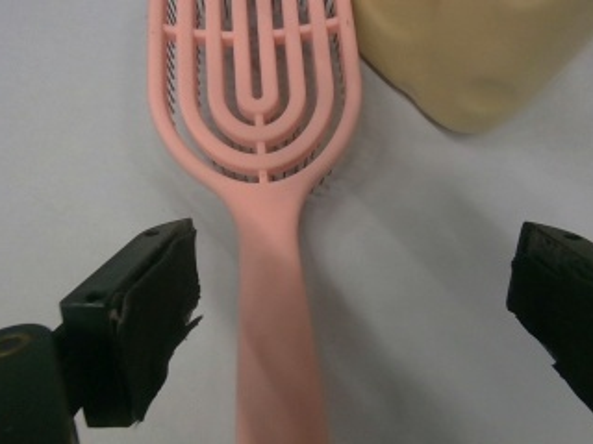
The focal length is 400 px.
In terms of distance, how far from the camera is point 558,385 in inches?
5.62

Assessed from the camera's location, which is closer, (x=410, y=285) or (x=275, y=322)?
(x=275, y=322)

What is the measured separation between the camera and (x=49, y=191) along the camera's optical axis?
0.542ft

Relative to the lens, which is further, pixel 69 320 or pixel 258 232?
pixel 258 232

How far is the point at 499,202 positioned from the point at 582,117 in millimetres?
58

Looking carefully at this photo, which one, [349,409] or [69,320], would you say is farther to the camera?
[349,409]

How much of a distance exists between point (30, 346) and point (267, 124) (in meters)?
0.103

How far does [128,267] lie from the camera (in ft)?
0.243

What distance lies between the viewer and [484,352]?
0.480ft

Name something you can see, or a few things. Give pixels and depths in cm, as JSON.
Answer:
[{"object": "handle", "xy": [277, 306], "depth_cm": 12.7}]

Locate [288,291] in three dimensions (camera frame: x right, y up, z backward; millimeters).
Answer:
(-3, -22, -129)

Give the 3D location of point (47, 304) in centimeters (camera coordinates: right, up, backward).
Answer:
(-9.3, -3.1, -15.3)

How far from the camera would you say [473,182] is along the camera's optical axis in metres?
0.164

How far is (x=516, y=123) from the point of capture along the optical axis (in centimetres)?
17.1

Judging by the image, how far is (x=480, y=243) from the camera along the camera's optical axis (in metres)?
0.157

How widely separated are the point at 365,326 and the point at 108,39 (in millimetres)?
168

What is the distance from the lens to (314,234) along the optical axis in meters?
0.159

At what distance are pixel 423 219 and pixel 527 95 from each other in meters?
0.057
